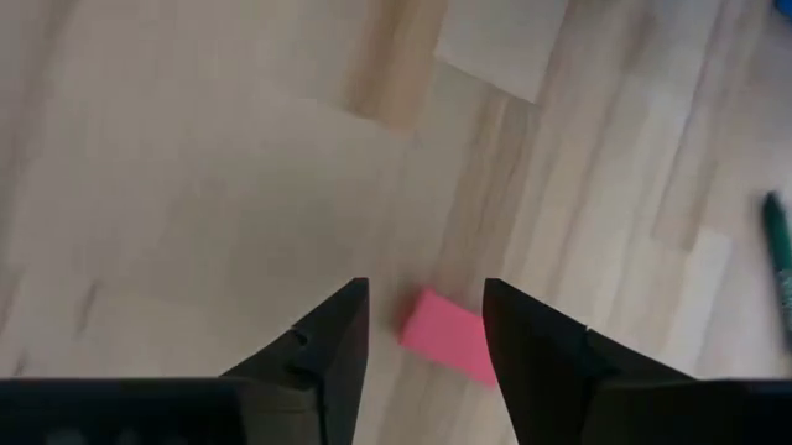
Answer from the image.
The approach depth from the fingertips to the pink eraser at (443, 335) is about 0.02 m.
